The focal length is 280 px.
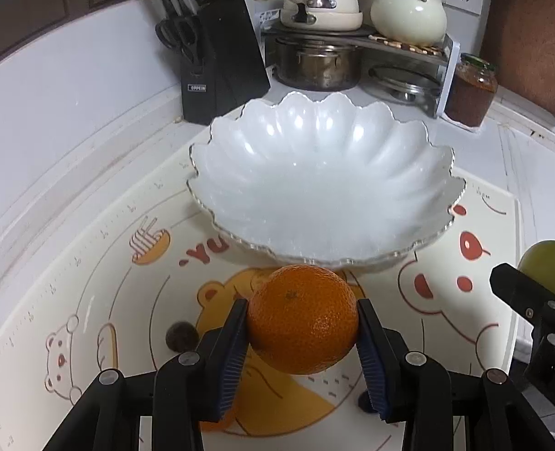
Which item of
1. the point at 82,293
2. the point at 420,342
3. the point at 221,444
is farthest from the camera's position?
the point at 82,293

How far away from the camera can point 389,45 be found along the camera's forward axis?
0.411 m

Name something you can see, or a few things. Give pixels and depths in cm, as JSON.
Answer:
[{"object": "steel pot", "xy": [318, 62], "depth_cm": 49.0}, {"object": "cartoon-bear mat", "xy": [90, 291], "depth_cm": 25.1}]

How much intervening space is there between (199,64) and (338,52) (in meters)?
0.275

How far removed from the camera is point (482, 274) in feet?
0.785

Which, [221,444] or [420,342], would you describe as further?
[420,342]

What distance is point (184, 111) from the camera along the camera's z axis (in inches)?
18.13

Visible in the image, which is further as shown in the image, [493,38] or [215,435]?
[493,38]

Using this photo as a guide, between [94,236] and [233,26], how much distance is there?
0.366 meters

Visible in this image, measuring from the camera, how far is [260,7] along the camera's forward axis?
18.15 inches

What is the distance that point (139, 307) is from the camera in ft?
0.785

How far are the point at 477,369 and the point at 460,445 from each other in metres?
0.075

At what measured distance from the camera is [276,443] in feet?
0.526

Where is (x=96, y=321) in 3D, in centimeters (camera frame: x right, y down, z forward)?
(-18.5, 9.4, 22.8)

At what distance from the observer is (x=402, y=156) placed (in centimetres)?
32.9

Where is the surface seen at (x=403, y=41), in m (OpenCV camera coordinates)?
(0.236, -0.363, 0.421)

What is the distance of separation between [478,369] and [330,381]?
0.136 metres

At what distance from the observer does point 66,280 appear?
0.853ft
